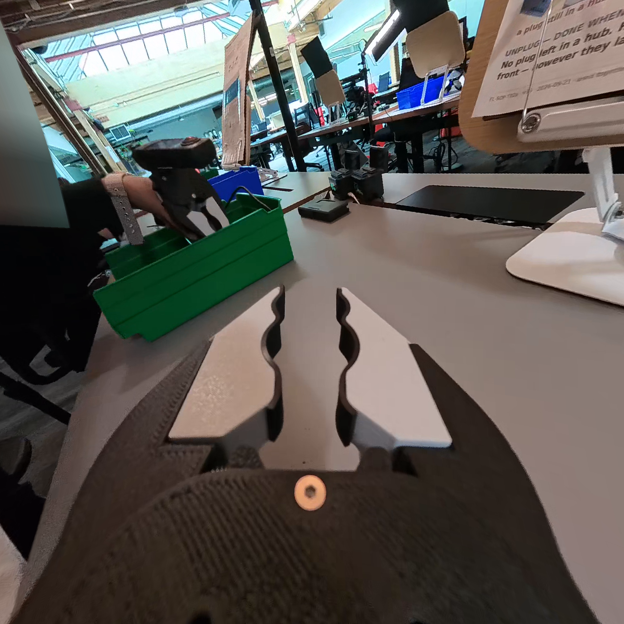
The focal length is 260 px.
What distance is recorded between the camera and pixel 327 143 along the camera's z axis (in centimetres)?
265.9

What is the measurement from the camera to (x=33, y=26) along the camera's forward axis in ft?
12.43

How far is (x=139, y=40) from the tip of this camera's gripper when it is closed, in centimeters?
758.9

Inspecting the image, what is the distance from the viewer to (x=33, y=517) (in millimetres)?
233

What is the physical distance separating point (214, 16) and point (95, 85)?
2.60 metres

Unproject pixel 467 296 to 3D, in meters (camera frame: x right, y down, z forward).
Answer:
(0.160, -0.016, 0.269)

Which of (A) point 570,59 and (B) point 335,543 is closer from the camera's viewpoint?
(B) point 335,543

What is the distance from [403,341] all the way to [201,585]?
0.261 feet

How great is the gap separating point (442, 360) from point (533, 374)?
0.06 metres

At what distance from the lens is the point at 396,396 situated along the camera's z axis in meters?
0.07

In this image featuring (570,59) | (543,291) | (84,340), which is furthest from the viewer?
(84,340)

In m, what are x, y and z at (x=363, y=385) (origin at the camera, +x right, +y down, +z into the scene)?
(0.015, 0.022, 0.077)

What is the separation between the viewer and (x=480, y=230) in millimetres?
358

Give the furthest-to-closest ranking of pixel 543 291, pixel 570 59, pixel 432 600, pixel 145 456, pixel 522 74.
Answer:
pixel 543 291, pixel 522 74, pixel 570 59, pixel 145 456, pixel 432 600

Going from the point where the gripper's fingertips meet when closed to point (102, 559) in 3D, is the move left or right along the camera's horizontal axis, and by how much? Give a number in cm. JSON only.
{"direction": "left", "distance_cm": 3.3}

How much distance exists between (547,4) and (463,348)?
0.24m

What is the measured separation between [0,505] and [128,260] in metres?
0.38

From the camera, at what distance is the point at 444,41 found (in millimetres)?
1374

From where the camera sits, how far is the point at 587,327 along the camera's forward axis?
206 mm

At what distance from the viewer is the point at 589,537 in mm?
125

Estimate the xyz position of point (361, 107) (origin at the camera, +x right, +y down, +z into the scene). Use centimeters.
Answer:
(46.2, -190.6, 244.3)

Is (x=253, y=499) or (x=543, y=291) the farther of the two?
(x=543, y=291)

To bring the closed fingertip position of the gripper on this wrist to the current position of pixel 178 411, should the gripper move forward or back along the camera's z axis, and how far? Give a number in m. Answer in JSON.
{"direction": "back", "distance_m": 0.084}

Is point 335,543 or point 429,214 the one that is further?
point 429,214

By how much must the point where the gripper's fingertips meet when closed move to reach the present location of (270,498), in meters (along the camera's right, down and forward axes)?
(-0.008, 0.049, -0.104)

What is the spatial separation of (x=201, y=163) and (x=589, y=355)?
42.6 cm

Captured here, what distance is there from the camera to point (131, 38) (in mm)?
4818
